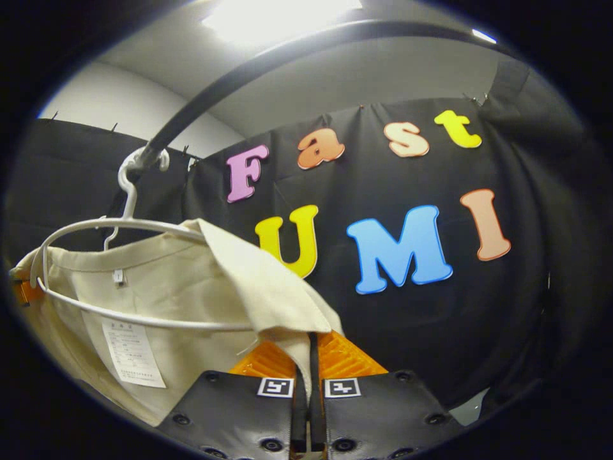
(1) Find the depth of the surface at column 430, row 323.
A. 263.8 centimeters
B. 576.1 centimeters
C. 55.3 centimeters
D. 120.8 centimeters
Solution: C
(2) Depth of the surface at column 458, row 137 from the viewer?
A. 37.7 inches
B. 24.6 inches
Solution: B
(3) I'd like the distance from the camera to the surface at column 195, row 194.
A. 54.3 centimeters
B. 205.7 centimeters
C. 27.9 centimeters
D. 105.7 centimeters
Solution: D
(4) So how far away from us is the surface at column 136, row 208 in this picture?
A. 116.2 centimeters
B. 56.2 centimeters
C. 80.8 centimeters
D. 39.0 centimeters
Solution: C
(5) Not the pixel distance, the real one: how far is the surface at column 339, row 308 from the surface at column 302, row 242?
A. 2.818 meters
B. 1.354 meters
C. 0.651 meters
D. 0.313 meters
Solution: D
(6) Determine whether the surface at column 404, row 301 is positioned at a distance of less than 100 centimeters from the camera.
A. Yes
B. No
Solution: A
